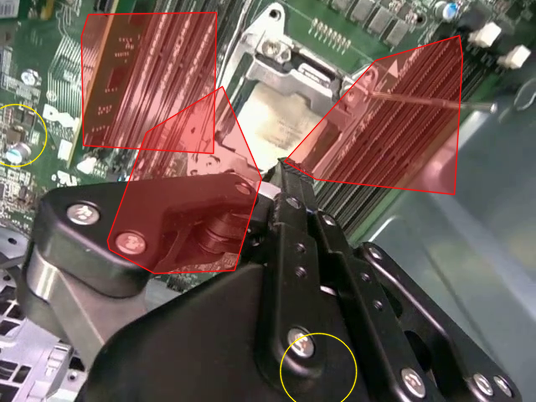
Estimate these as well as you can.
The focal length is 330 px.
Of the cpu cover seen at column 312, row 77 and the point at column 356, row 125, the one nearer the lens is the cpu cover seen at column 312, row 77.
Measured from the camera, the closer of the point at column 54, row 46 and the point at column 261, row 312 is the point at column 261, row 312.
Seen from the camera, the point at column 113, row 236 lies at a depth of 7 centimeters.
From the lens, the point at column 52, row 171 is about 19 centimeters away.
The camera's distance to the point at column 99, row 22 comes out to 15 centimeters.
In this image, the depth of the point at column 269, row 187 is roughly 14 centimeters.
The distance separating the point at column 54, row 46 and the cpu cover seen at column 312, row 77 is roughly 12 centimeters.
